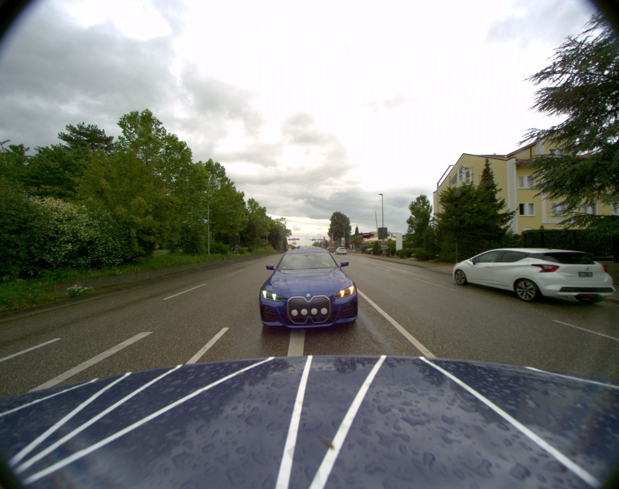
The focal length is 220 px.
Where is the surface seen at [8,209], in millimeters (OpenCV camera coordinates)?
(-9282, -1156, 6679)

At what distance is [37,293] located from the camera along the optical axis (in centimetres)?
701

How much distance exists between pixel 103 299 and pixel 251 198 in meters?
37.5

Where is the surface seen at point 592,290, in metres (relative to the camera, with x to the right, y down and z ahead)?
(5.73, 0.89, 4.42)

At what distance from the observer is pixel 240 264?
77.2 feet

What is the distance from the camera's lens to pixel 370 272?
1312 centimetres

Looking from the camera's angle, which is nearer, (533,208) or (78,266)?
(78,266)

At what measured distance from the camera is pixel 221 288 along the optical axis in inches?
373

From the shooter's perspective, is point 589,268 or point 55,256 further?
point 55,256

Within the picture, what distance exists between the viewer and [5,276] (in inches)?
269

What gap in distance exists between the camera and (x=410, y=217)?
145 ft

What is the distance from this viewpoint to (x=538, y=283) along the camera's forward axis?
213 inches

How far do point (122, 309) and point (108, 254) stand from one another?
4.88 metres

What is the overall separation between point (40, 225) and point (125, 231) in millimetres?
3190

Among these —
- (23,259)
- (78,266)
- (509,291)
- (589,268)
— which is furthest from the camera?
(78,266)

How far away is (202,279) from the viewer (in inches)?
506

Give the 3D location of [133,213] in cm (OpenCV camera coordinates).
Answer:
(-917, -171, 1124)

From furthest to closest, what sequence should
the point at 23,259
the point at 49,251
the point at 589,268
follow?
1. the point at 49,251
2. the point at 23,259
3. the point at 589,268

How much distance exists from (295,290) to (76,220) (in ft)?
35.7

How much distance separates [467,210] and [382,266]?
272 inches

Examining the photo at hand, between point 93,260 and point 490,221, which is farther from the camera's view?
point 490,221

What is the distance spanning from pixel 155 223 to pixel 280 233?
55.6 m

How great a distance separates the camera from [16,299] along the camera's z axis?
6402 millimetres
